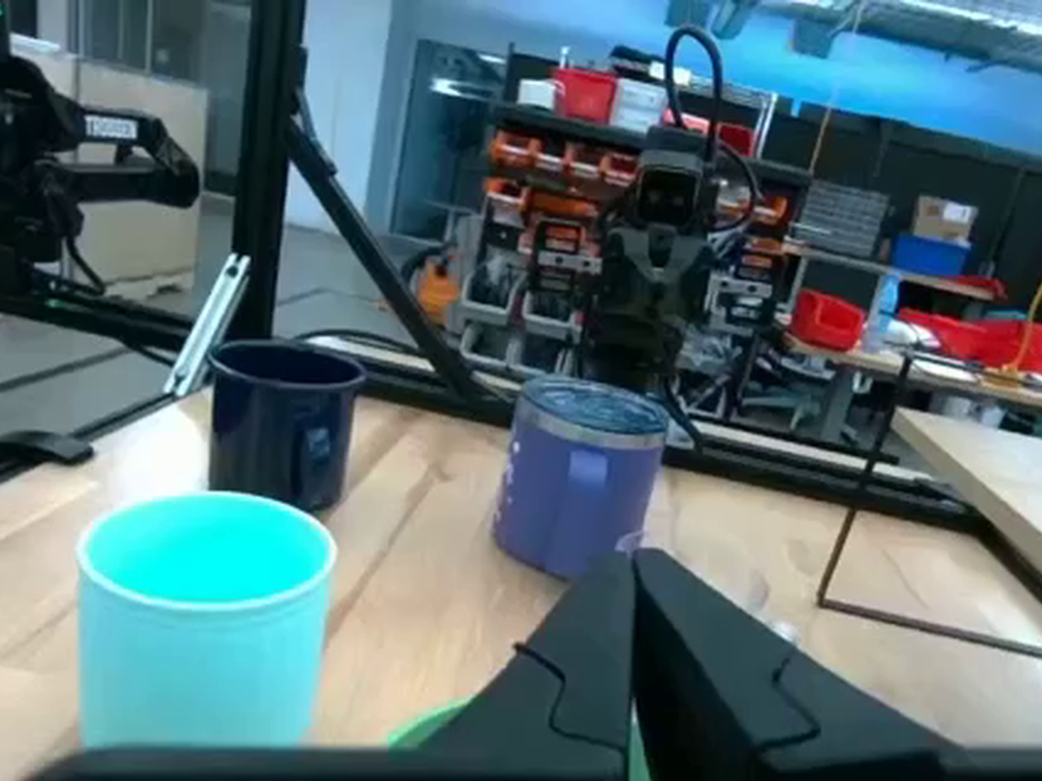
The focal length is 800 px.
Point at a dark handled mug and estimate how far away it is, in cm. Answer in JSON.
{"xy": [269, 413], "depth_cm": 47.6}
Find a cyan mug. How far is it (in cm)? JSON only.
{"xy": [205, 563], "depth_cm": 32.1}
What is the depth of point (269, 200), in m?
0.72
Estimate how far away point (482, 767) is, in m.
0.04
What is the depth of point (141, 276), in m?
3.94
